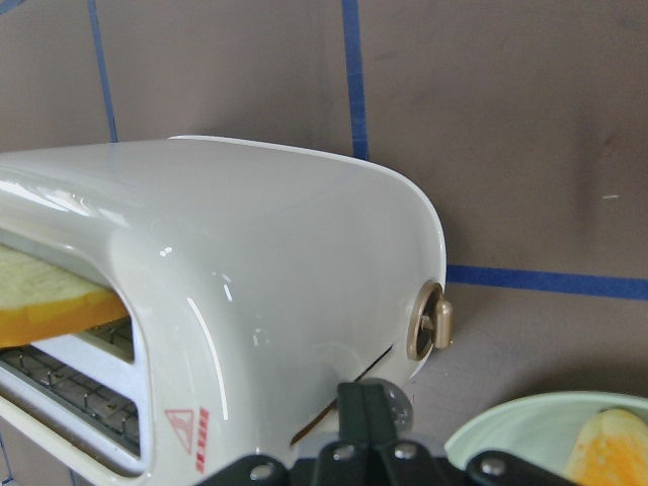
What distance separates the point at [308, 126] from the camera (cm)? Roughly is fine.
Approx. 29 cm.
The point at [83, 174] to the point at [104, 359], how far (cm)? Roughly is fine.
Approx. 7 cm.
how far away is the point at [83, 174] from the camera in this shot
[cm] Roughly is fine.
Approx. 17 cm.
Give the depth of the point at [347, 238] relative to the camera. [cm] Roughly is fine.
Approx. 18 cm.
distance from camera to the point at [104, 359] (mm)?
Approx. 165 mm.
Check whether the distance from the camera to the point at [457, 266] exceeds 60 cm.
No.
